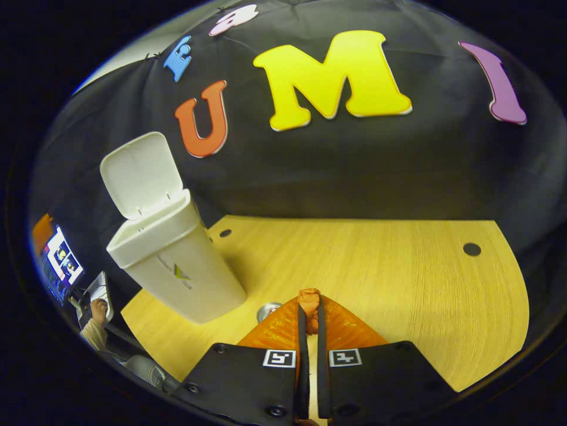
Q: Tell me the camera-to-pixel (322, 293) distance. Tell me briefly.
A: The depth is 15.0 in.
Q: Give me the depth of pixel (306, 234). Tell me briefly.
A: About 23.5 in from the camera.
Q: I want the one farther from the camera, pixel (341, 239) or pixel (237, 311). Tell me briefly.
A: I think pixel (341, 239).
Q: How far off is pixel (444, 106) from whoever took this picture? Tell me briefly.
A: Roughly 8.9 in.
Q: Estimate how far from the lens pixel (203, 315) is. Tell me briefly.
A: Roughly 14.1 in from the viewpoint.
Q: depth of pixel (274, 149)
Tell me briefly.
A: Roughly 20.3 in from the viewpoint.
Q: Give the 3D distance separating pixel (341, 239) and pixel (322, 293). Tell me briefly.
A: Close to 8.1 in.
